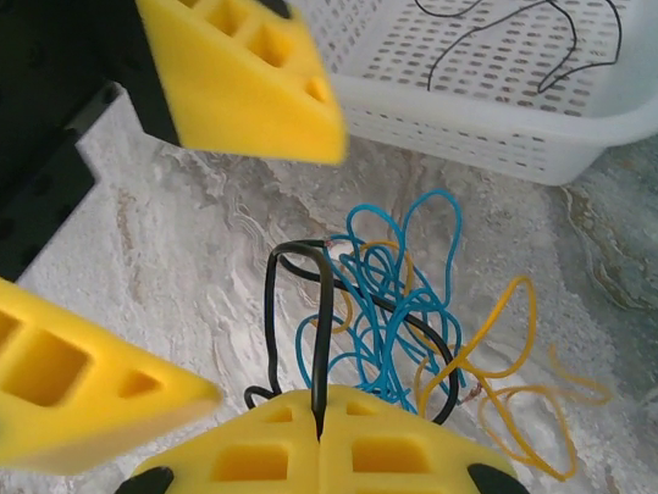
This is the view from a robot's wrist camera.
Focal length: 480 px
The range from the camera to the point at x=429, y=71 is 37.6cm.
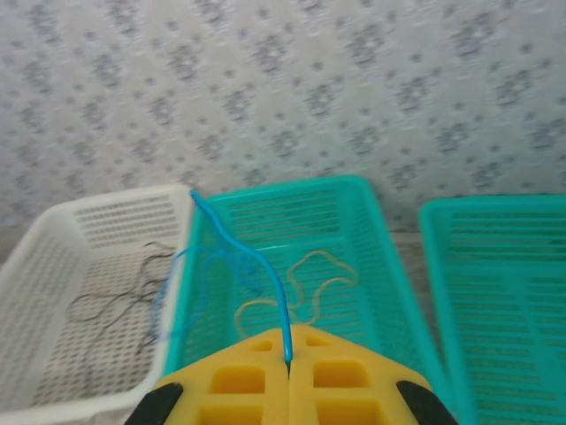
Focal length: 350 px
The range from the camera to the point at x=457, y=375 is 29.8cm.
